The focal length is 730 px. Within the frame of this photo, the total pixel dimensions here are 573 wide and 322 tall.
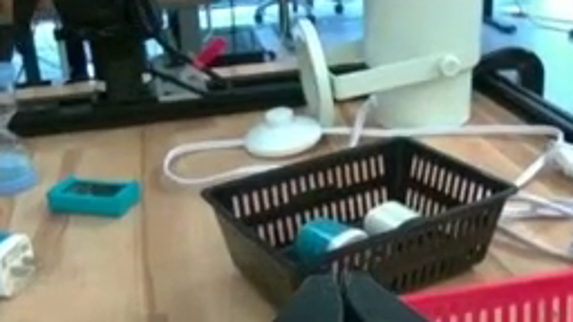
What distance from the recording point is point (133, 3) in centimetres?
68.5

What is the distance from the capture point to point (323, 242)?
423 mm

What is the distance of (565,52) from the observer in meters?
3.874

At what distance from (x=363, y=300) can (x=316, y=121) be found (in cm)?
56.0

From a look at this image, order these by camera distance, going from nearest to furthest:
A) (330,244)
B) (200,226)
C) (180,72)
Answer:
(330,244) < (200,226) < (180,72)

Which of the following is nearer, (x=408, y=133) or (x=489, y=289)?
(x=489, y=289)

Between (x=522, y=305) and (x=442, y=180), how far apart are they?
155 millimetres

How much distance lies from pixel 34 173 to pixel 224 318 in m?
0.279

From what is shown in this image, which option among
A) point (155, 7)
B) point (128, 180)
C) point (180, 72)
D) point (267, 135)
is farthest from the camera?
point (180, 72)

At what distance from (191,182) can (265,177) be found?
0.137 meters

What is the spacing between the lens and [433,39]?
637 mm

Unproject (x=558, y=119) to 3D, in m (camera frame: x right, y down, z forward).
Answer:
(0.238, -0.036, 0.643)

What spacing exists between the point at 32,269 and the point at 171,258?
0.291 ft

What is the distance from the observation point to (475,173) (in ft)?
1.456

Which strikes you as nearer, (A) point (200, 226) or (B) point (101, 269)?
(B) point (101, 269)

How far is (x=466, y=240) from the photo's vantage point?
1.383ft

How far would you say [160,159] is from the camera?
0.634m

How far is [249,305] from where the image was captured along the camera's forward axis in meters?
0.417

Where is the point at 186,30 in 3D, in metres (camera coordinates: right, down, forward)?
(-0.238, -0.311, 1.754)

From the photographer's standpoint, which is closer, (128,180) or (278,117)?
(128,180)

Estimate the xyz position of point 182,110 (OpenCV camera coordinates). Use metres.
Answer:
(-0.104, -0.050, 0.732)

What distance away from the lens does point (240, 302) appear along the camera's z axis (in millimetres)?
420

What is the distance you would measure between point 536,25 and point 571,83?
3.235ft
